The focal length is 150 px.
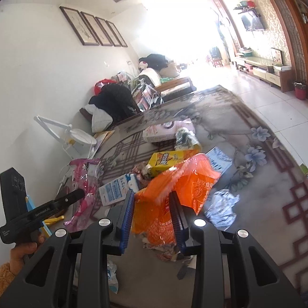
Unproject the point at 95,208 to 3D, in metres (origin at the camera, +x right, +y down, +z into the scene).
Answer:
(-0.174, 0.162, 0.390)

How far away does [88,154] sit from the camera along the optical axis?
668 millimetres

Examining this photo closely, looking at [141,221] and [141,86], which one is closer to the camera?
[141,221]

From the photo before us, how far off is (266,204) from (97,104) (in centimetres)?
102.7

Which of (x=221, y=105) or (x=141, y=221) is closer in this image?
(x=141, y=221)

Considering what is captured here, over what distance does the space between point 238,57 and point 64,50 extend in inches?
144.42

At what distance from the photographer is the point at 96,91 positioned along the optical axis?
1.108 metres

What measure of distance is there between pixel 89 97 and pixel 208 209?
118.6 cm

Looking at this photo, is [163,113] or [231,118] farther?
[163,113]

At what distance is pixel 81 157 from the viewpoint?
27.25 inches

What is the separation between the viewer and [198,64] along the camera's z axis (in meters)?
4.079

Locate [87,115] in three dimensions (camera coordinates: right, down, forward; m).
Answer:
(-0.473, -0.278, 0.931)

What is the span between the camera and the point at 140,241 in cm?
25.7

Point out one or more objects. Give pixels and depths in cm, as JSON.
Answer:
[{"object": "crumpled blue-white wrapper", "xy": [221, 206], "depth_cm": 18.9}, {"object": "orange plastic bag", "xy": [181, 186], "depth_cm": 11.8}, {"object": "pink box", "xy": [164, 129], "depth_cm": 45.1}, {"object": "white desk lamp", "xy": [79, 137], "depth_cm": 66.2}, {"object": "patterned table", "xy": [257, 180], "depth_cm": 23.5}, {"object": "yellow box", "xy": [169, 161], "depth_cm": 34.5}]

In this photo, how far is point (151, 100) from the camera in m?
1.703

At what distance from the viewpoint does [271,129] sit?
11.86 inches

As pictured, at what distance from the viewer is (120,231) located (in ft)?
0.235

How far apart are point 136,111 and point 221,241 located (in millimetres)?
1091
